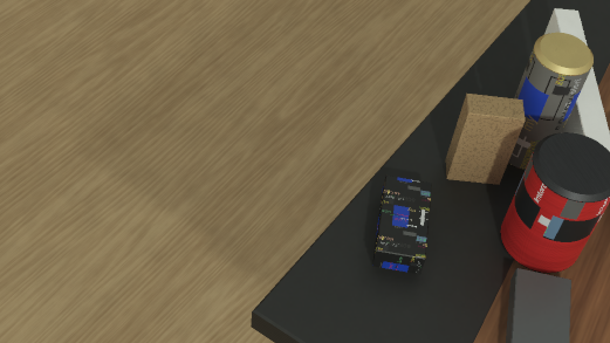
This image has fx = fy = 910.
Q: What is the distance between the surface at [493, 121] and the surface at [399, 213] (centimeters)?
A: 11.5
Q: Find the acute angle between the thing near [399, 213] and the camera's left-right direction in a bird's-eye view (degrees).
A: 81
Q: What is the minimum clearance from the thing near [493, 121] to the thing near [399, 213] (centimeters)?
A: 3.2
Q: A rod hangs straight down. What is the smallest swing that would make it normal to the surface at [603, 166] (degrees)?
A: 0
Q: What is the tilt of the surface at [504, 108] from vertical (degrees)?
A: 90
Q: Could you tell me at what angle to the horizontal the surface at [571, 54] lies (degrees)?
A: 0
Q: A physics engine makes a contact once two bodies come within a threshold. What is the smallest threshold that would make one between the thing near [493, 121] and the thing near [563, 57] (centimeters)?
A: 0.7
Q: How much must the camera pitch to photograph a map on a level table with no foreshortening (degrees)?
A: 40
